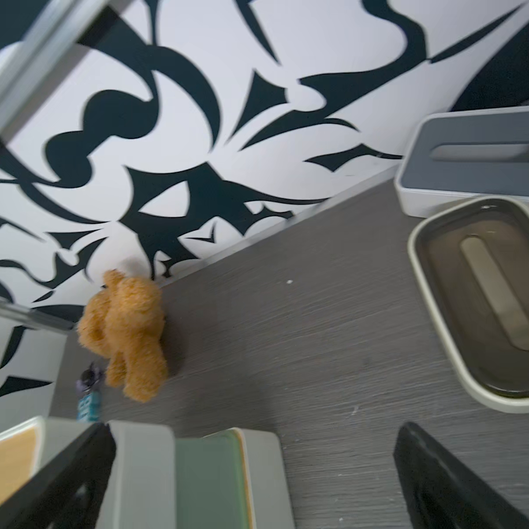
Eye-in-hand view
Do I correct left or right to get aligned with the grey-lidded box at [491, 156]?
right
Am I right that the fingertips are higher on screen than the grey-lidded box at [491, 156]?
no
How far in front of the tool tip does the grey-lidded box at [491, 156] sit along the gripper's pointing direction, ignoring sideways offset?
12.4 in
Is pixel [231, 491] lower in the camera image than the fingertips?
yes
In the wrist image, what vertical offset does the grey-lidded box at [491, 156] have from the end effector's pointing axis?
up: 1.6 in
